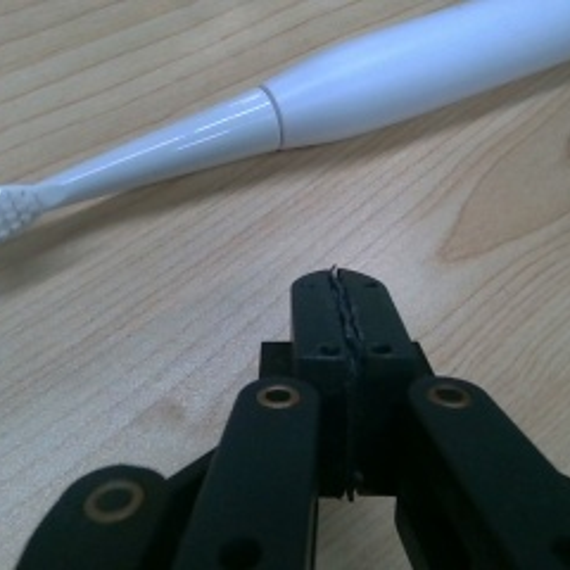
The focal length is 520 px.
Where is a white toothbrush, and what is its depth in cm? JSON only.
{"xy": [414, 65], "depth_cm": 13.2}
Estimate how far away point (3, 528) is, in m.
0.10
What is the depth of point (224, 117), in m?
0.12
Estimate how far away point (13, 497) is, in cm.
10.1
